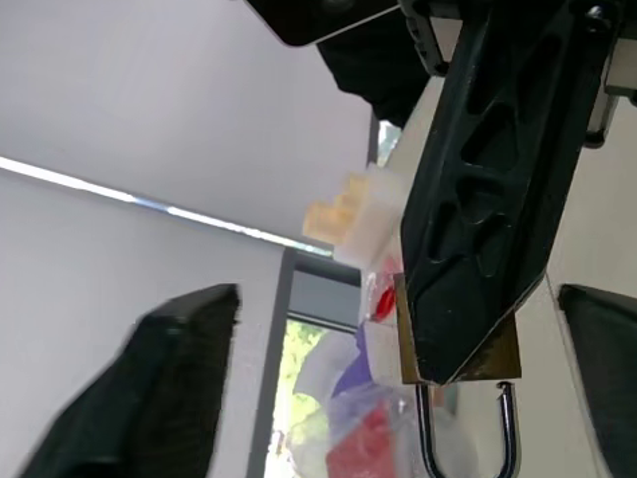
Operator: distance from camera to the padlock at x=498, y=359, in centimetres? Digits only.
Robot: 9.8
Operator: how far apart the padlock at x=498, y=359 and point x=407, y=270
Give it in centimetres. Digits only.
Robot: 2.4
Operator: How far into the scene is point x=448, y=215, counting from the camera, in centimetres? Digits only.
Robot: 9.9
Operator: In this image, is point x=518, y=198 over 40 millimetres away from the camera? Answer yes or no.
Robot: Yes.
